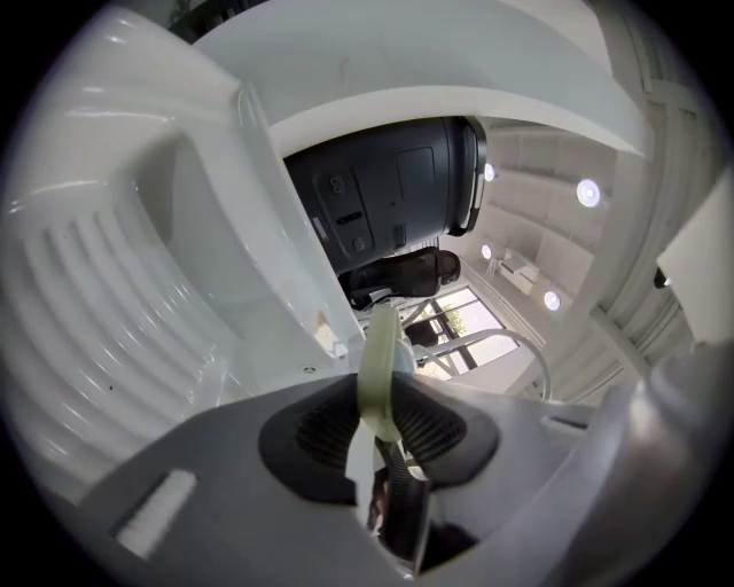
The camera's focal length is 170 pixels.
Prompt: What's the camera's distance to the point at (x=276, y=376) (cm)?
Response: Approximately 19.8 cm.

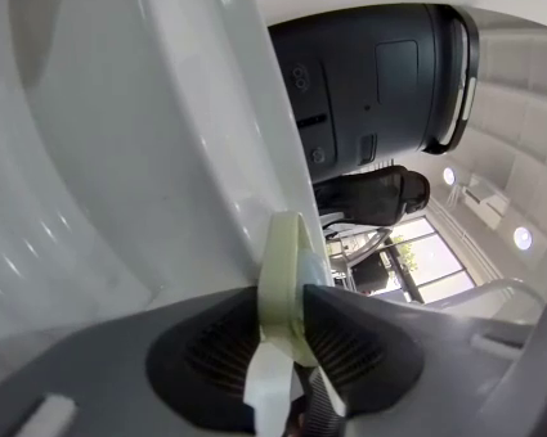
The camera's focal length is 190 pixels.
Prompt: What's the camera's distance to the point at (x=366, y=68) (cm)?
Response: Approximately 34.7 cm.

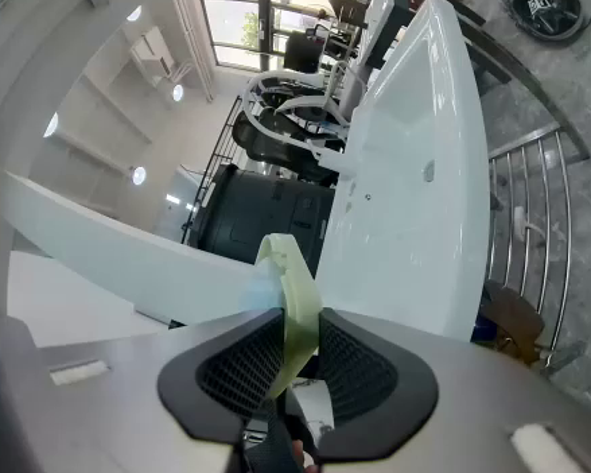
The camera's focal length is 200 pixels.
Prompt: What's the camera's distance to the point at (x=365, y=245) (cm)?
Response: Approximately 51.3 cm.

